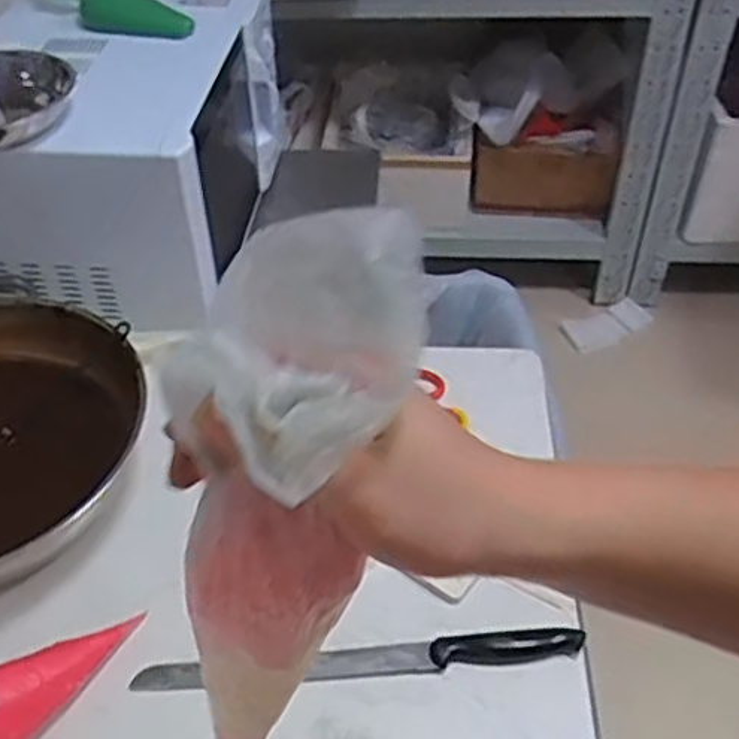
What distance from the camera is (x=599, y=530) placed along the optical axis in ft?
1.07

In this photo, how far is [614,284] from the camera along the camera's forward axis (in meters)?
2.33

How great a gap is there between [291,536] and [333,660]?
1.360 feet

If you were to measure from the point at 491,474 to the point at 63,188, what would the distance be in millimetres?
709

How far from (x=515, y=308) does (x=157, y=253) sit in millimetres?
739

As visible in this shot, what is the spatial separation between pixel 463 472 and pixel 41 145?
71.4 cm

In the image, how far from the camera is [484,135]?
83.43 inches

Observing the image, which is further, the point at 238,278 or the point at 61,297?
the point at 61,297

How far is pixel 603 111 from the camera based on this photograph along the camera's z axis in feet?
7.00

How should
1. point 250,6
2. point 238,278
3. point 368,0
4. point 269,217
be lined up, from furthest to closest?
point 368,0, point 269,217, point 250,6, point 238,278

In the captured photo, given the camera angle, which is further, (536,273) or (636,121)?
(536,273)

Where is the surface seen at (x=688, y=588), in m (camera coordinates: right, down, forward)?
(0.121, 0.083, 0.338)

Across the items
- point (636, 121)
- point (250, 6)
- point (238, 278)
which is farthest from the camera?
point (636, 121)

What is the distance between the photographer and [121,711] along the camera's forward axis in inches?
27.36

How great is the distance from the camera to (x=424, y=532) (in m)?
0.30

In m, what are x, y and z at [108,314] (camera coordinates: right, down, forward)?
(-0.302, -0.064, 1.006)

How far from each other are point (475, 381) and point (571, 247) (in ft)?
4.51

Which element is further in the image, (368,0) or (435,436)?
(368,0)

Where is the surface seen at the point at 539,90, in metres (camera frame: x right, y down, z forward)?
(0.403, -0.662, 2.125)

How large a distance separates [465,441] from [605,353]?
6.374 feet

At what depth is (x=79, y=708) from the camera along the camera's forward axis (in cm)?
69.2

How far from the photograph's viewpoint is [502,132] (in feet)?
6.98

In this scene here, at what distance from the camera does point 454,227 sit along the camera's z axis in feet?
7.30
